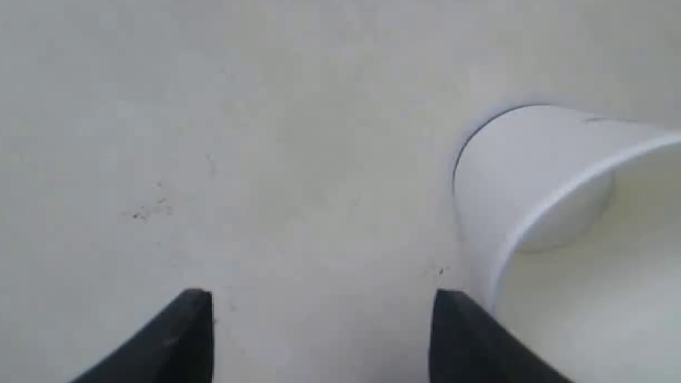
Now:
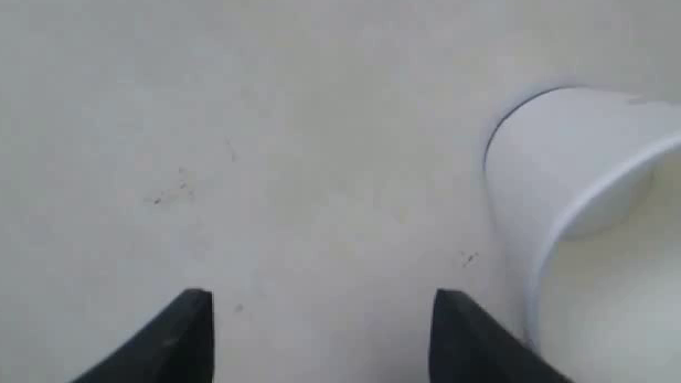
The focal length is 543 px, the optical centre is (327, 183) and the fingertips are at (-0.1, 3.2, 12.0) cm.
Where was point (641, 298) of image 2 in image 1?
[597, 312]
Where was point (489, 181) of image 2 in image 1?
[457, 194]
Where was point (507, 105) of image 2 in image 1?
[475, 121]
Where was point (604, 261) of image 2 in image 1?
[562, 275]
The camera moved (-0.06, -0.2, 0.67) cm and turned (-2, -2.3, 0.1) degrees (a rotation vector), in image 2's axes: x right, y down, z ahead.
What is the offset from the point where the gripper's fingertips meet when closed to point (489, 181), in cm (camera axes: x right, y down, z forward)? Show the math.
In image 1: (457, 194)
Lens distortion: small
Corrected for the turn = (457, 194) rotated by (2, 2.3, -0.1) degrees = (480, 175)
Disparity in x = 480 − 489 = -9 px, too small to triangulate
Depth ≈ 17.4 cm
Right of the camera = (x − centre x) × depth ÷ focal length = (489 − 327) × 17.4 ÷ 543 = 5.2 cm
Down from the camera = (y − centre y) × depth ÷ focal length = (181 − 183) × 17.4 ÷ 543 = -0.1 cm
Offset = (right, down, depth) − fingertips = (5.2, -0.1, 17.4) − (-0.1, 3.2, 12.0) = (5.3, -3.3, 5.4) cm
Would the fingertips close on that exact spot? no
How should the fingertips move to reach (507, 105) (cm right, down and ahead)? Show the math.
In image 1: (475, 121)
Lens distortion: small
Corrected for the turn = (475, 121) rotated by (2, 2.3, -0.1) degrees = (499, 101)
Disparity in x = 499 − 507 = -8 px, too small to triangulate
Depth ≈ 17.5 cm
Right of the camera = (x − centre x) × depth ÷ focal length = (507 − 327) × 17.5 ÷ 543 = 5.8 cm
Down from the camera = (y − centre y) × depth ÷ focal length = (105 − 183) × 17.5 ÷ 543 = -2.5 cm
Offset = (right, down, depth) − fingertips = (5.8, -2.5, 17.5) − (-0.1, 3.2, 12.0) = (5.9, -5.7, 5.5) cm
Would the fingertips close on that exact spot? no
